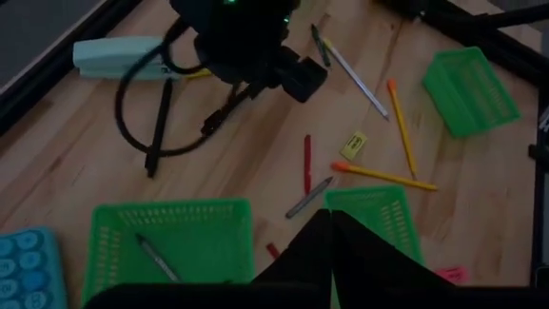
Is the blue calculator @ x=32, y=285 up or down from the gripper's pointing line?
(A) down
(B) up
A
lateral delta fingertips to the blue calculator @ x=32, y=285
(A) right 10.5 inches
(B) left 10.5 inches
B
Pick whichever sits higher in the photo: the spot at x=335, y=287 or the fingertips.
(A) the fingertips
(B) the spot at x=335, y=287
A
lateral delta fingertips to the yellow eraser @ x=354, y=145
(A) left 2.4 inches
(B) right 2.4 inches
B
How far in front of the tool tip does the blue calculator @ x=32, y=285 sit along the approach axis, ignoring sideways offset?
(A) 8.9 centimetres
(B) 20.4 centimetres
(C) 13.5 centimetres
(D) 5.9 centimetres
C
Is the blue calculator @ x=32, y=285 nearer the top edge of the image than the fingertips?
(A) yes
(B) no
B
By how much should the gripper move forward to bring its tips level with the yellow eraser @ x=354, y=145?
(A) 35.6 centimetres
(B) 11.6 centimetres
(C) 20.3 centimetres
A
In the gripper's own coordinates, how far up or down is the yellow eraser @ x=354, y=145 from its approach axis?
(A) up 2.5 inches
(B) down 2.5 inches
B
